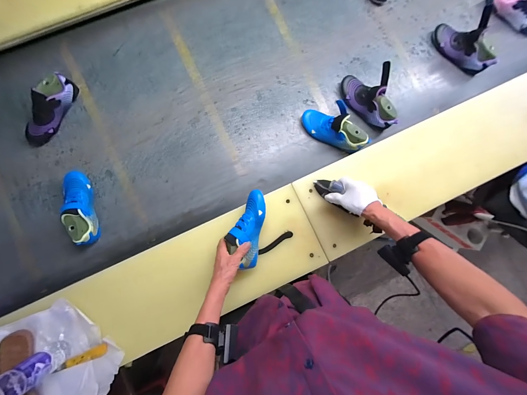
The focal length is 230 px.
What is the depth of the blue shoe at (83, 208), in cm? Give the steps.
Opposite edges: (70, 171), (84, 245)
Physical span parallel to the image plane ≈ 22.0 cm
Apparent span = sqrt((84 - 70)^2 + (245 - 171)^2) = 75 px
Depth = focal length * physical span / apparent span = 230 * 22.0 / 75 = 67.5 cm
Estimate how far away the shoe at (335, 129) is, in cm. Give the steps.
Opposite edges: (301, 116), (368, 142)
Physical span parallel to the image plane ≈ 23.0 cm
Apparent span = sqrt((368 - 301)^2 + (142 - 116)^2) = 72 px
Depth = focal length * physical span / apparent span = 230 * 23.0 / 72 = 73.5 cm
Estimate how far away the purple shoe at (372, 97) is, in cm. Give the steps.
Opposite edges: (384, 62), (383, 130)
Physical span parallel to the image plane ≈ 21.9 cm
Apparent span = sqrt((384 - 383)^2 + (130 - 62)^2) = 68 px
Depth = focal length * physical span / apparent span = 230 * 21.9 / 68 = 74.1 cm
